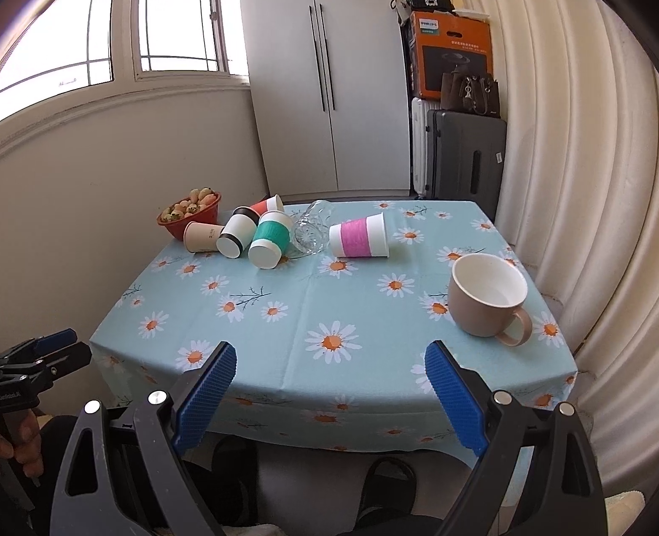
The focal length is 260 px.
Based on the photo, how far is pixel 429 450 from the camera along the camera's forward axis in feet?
1.59

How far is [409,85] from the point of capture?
127.3 centimetres

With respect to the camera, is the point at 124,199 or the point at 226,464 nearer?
the point at 226,464

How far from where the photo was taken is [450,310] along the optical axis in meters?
0.29

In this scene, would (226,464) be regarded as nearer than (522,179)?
Yes

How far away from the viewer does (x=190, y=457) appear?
0.50 m

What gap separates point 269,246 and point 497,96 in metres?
1.33

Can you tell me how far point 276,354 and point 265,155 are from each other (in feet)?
5.57

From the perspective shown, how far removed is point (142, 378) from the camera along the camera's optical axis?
33.5 centimetres

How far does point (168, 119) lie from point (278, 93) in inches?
34.07

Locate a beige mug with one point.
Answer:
(487, 301)

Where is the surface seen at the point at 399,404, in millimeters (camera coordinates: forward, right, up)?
(238, 74, -142)

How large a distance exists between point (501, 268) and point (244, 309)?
367mm

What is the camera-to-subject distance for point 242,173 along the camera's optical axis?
1.49m

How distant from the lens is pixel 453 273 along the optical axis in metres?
0.27

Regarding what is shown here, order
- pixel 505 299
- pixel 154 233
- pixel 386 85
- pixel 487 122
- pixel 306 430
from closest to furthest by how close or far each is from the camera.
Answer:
pixel 505 299
pixel 306 430
pixel 154 233
pixel 487 122
pixel 386 85

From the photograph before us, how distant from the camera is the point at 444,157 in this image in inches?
42.70

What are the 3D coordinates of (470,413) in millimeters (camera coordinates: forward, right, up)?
(66, 47, -47)
